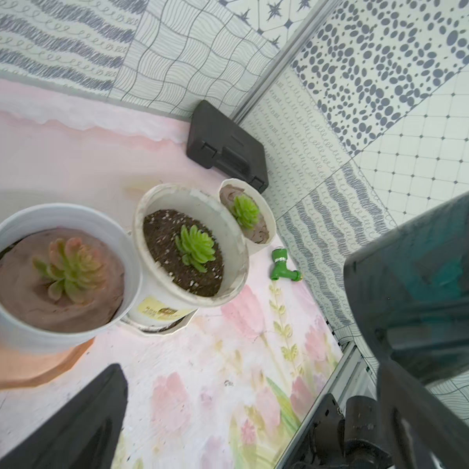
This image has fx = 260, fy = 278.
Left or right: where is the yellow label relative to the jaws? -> Left
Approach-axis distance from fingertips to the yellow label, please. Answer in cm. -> 19.2 cm
